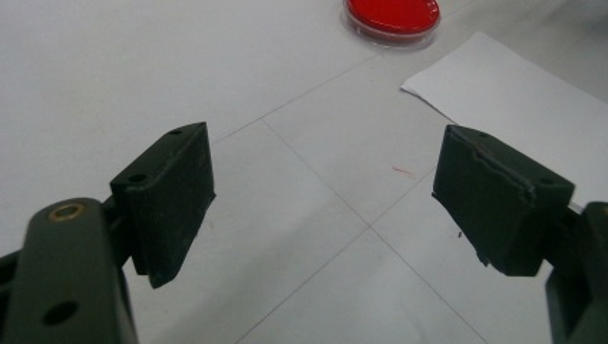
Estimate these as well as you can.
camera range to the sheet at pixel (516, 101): 21.6 cm
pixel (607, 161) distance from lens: 19.2 cm
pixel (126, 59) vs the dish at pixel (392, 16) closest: pixel (126, 59)
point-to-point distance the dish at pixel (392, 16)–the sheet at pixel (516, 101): 11.1 cm
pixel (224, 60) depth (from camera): 21.6 cm
